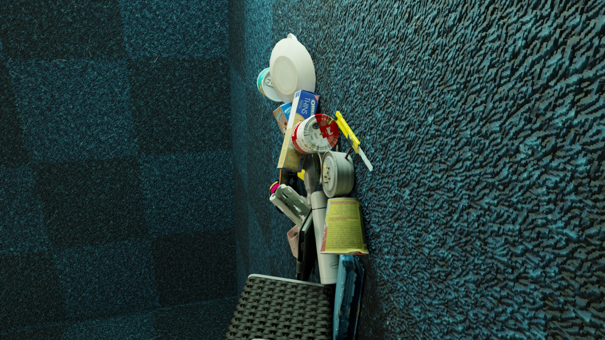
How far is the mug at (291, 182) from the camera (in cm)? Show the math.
Endpoints: (295, 174), (276, 210)
Physical size ≈ 13.3 cm
Size in pixels = √((295 − 276)² + (210 − 174)²) = 41 px
Focal length ≈ 430 px
Distance from the camera = focal length × physical size ÷ size in pixels = 430 × 13.3 ÷ 41 = 139.5 cm
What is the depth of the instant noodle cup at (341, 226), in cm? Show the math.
Endpoints: (344, 197), (344, 254)
Physical size ≈ 11.6 cm
Size in pixels = 254 − 197 = 57 px
Distance from the camera = focal length × physical size ÷ size in pixels = 430 × 11.6 ÷ 57 = 87.5 cm
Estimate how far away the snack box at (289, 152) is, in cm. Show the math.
Endpoints: (308, 91), (288, 170)
Physical size ≈ 20.9 cm
Size in pixels = √((308 − 288)² + (170 − 91)²) = 81 px
Distance from the camera = focal length × physical size ÷ size in pixels = 430 × 20.9 ÷ 81 = 111.0 cm
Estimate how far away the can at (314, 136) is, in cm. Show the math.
Endpoints: (291, 133), (338, 133)
Physical size ≈ 11.3 cm
Size in pixels = 338 − 291 = 47 px
Distance from the camera = focal length × physical size ÷ size in pixels = 430 × 11.3 ÷ 47 = 103.4 cm
